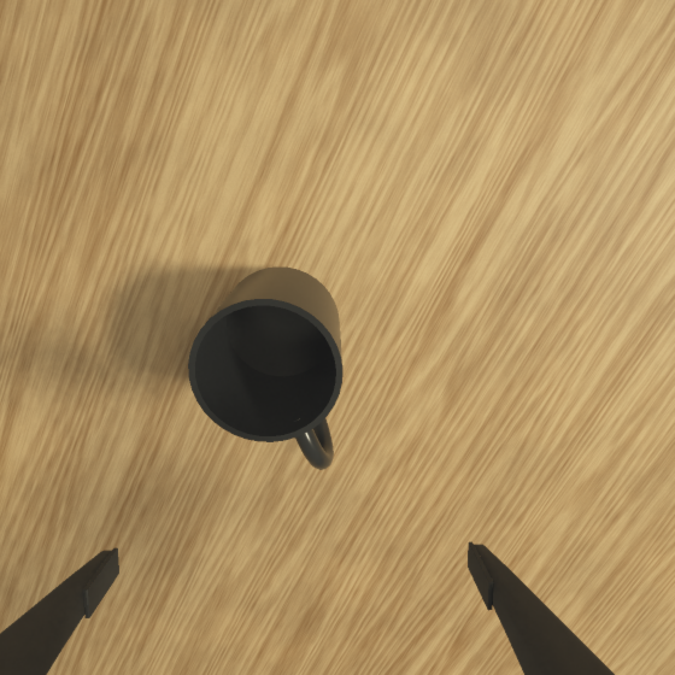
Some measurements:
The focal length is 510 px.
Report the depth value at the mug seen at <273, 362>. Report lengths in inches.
12.0 in

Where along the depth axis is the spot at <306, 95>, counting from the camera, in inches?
10.4 in

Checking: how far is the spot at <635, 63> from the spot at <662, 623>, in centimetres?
38.2 cm

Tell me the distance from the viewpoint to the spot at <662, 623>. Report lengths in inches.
14.9 in

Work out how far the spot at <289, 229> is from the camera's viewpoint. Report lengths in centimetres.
28.5 cm

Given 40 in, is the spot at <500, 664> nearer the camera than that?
yes

